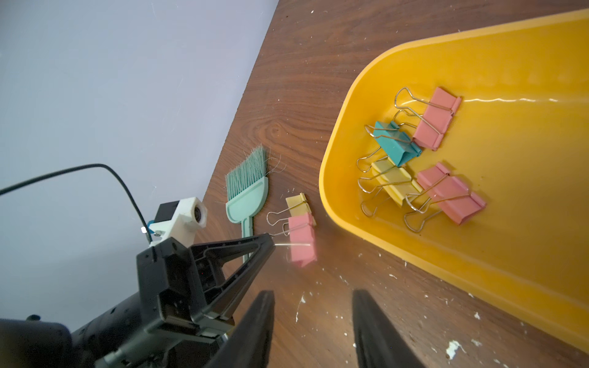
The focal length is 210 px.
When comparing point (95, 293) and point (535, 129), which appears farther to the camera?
point (95, 293)

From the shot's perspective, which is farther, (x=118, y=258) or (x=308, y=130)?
(x=118, y=258)

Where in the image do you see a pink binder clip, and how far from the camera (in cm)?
(302, 239), 26.6 cm

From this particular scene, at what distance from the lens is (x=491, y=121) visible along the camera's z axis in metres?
0.19

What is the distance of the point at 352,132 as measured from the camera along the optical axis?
0.24m

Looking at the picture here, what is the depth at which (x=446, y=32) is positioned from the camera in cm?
24.0

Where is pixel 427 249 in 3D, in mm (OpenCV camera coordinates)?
(110, 52, 181)

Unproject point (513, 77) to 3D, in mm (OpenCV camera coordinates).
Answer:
(169, -81, 165)

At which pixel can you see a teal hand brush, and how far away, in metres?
(247, 191), 0.397 metres

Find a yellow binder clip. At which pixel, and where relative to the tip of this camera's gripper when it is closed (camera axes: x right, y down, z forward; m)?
[297, 202], offset (-0.007, -0.027, 0.206)

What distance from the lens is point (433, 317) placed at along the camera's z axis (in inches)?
7.08

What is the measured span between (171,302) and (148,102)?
0.43 metres

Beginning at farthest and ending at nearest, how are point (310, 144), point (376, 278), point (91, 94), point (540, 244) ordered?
point (91, 94) > point (310, 144) > point (376, 278) > point (540, 244)

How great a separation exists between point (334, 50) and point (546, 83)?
279 mm

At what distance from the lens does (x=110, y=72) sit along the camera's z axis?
0.39 m

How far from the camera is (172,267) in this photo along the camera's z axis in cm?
17.4

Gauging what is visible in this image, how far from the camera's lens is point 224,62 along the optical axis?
0.51 meters

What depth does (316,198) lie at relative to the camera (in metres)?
0.29

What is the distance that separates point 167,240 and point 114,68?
1.322ft

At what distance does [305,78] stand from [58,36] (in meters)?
0.41
